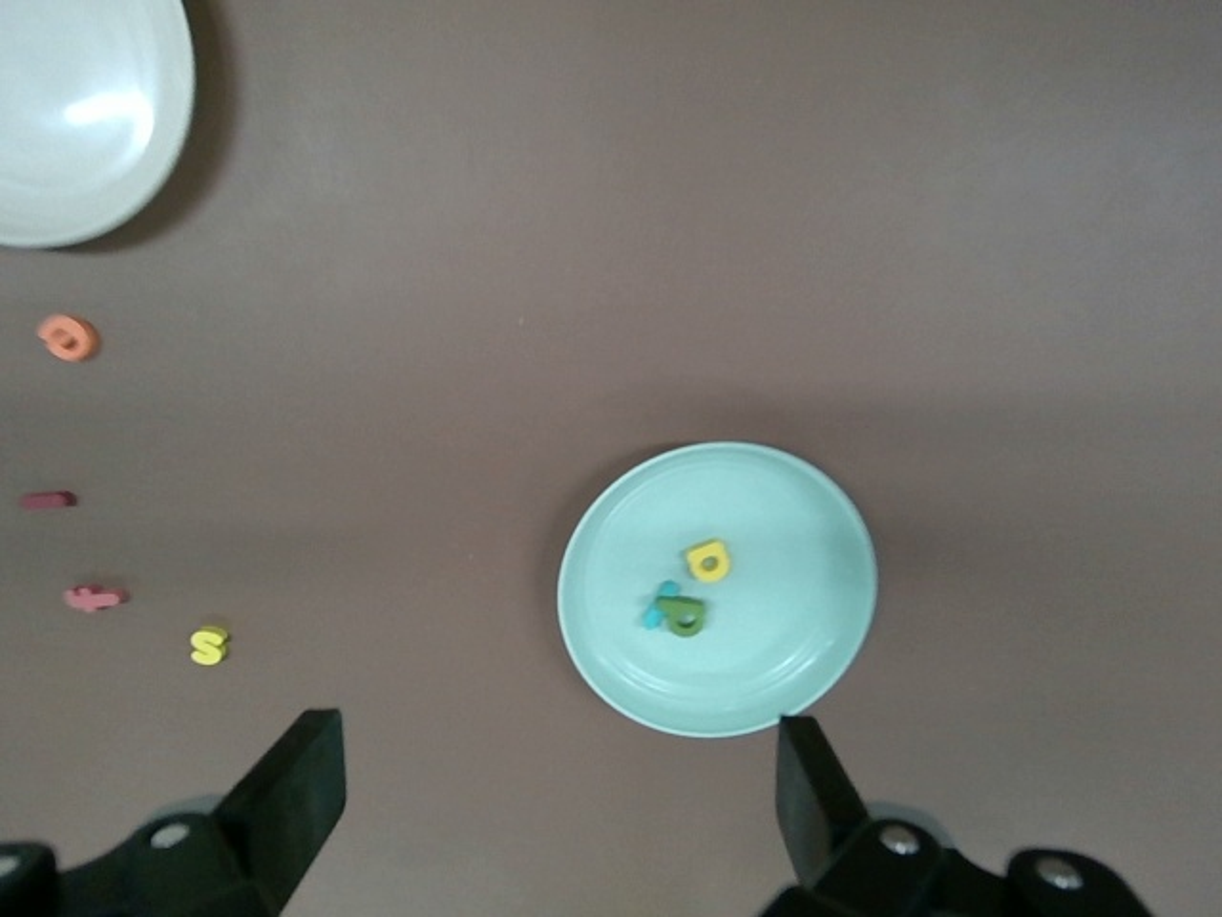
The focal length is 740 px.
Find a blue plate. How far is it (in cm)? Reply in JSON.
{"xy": [787, 621], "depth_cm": 48.8}
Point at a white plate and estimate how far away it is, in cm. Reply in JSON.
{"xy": [96, 71], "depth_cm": 40.0}
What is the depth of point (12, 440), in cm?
45.4
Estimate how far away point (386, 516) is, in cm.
47.0
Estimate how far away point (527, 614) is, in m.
0.49
